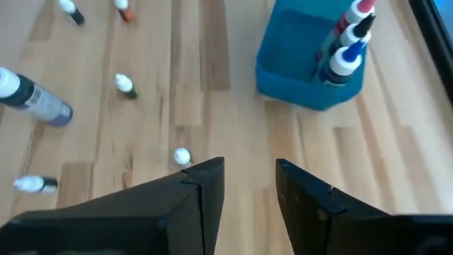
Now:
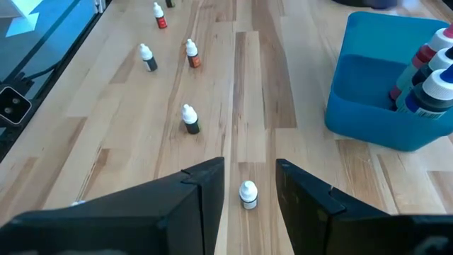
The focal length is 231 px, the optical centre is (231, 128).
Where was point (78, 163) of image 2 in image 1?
[13, 134]
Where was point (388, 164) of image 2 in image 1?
[304, 122]
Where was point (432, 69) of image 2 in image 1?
[341, 44]
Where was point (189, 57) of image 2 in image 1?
[119, 11]
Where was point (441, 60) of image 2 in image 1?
[348, 36]
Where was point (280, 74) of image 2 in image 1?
[218, 31]
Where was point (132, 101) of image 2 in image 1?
[61, 62]
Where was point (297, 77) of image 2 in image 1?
[235, 34]
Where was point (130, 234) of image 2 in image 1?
on the gripper
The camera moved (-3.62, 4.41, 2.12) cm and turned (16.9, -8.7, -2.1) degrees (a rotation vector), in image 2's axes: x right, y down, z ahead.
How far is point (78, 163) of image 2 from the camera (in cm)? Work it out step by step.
Match in image 1: (13, 134)
Lens distortion: small
With the camera's turn undone = (13, 134) rotated by (-16.9, 8.7, 2.1) degrees = (63, 193)
Shift in y = 193 − 163 = 30 px
Pixels from centre = 193 − 128 = 65 px
Depth = (focal length × move down − pixels from centre × move ahead) ÷ shift = (231 × 4.41 − 65 × 2.12) ÷ 30 = (1018.71 − 137.8) ÷ 30 = 880.91 ÷ 30 = 29.4 cm
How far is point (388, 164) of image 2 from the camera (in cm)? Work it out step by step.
Match in image 1: (304, 122)
Lens distortion: small
With the camera's turn undone = (304, 122) rotated by (-16.9, 8.7, 2.1) degrees = (348, 197)
Shift in x = 348 − 388 = -40 px
Pixels from centre = 348 − 231 = 117 px
Depth = (focal length × move right − pixels from centre × move ahead) ÷ shift = (231 × (-3.62) − 117 × 2.12) ÷ (-40) = (-836.22 − 248.04) ÷ (-40) = -1084.26 ÷ (-40) = 27.1 cm
